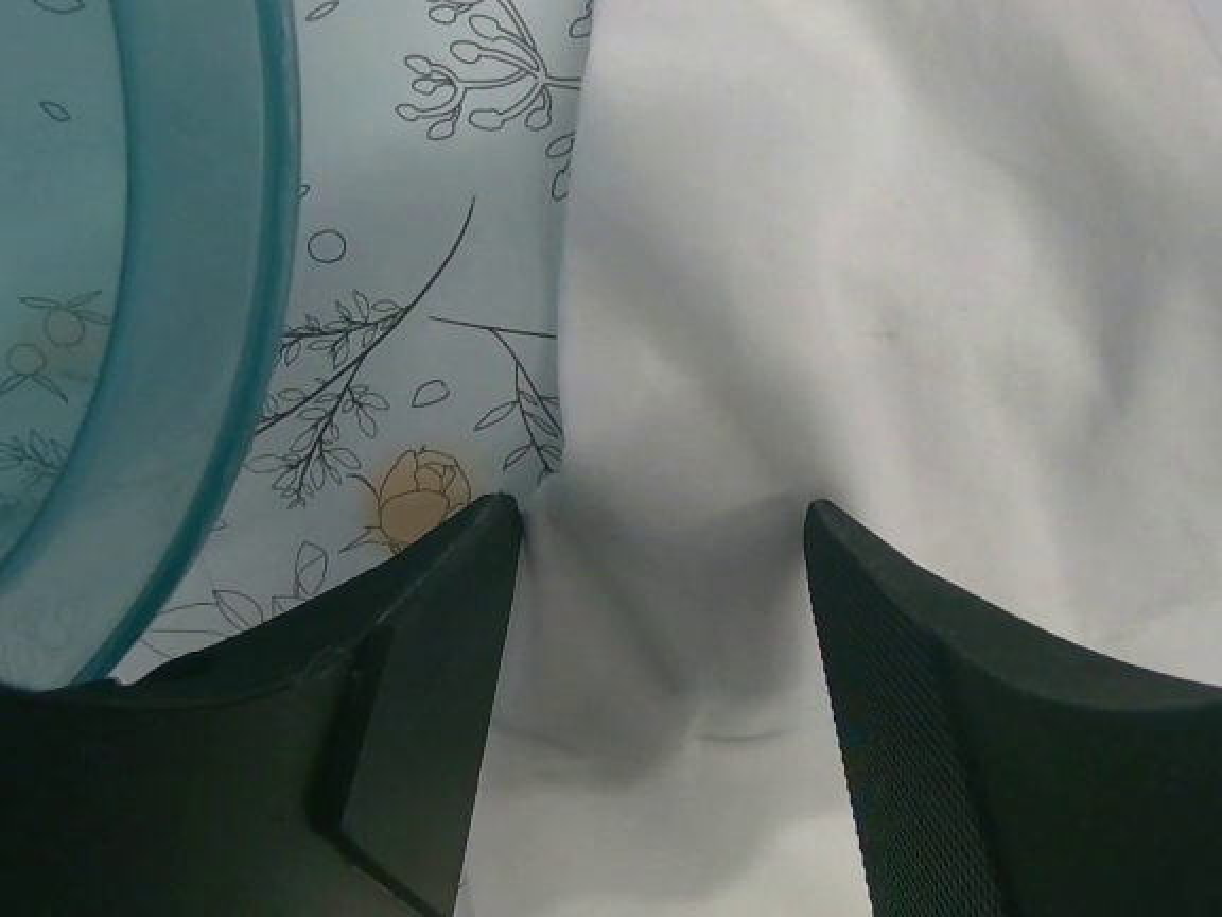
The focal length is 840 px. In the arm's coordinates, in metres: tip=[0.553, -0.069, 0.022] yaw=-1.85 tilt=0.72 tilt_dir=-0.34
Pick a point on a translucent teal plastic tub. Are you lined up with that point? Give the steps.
Translucent teal plastic tub: pixel (149, 56)
Where the gripper would land, going straight down: (654, 515)
Offset right in the picture ≈ -0.082 m
Offset up in the picture ≈ 0.077 m
Picture right, in the arm's axes = (cos(yaw), sin(yaw)) = (cos(-1.85), sin(-1.85)) = (-0.276, -0.961)
Picture up, in the arm's axes = (-sin(yaw), cos(yaw)) = (0.961, -0.276)
Move = offset right · picture right + offset up · picture up = -0.082 · (-0.276, -0.961) + 0.077 · (0.961, -0.276) = (0.097, 0.058) m
New position = tip + move = (0.553, -0.069) + (0.097, 0.058) = (0.650, -0.011) m
Length of the move = √(0.097² + 0.058²) = 0.113 m
Lined up (within 0.02 m)? 0.113 ≥ 0.02, so no
